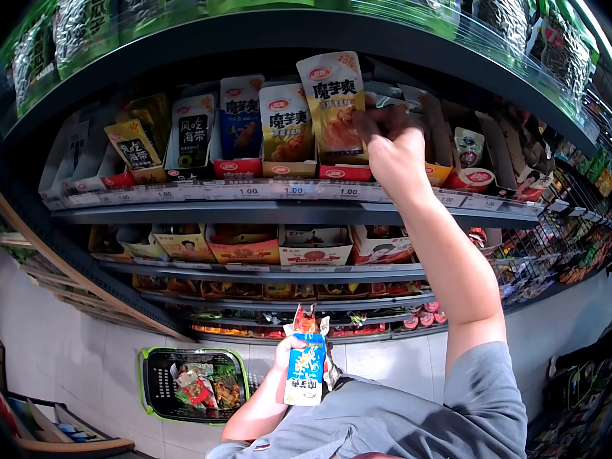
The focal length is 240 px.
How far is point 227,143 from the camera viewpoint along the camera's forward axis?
339 mm

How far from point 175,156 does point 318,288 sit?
1.935ft

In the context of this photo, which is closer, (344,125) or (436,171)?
(344,125)

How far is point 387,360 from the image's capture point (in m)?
1.202

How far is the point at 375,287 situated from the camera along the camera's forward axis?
729 mm

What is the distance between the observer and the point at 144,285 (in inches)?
28.25

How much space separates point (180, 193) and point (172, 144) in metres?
0.076

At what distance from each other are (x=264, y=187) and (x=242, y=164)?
0.145ft

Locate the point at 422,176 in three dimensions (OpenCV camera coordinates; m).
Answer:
(0.128, -0.059, 0.232)

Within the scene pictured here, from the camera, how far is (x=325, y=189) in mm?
325

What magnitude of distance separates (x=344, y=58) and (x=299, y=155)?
6.12 inches

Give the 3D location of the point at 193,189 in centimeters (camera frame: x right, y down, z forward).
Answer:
(-16.4, -5.8, 31.3)

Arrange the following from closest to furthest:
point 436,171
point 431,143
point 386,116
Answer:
point 386,116 < point 436,171 < point 431,143

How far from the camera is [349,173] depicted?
0.308m

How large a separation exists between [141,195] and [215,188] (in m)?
0.136

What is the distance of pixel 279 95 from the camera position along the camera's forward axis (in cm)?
24.6

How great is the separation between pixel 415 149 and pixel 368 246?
0.911 feet

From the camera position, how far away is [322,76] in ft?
0.756

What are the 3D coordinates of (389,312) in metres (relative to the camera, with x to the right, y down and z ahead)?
(0.387, 0.387, 1.005)

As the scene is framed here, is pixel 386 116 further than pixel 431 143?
No

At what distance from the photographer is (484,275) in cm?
22.9

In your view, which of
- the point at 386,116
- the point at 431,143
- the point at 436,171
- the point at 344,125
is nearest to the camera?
the point at 386,116
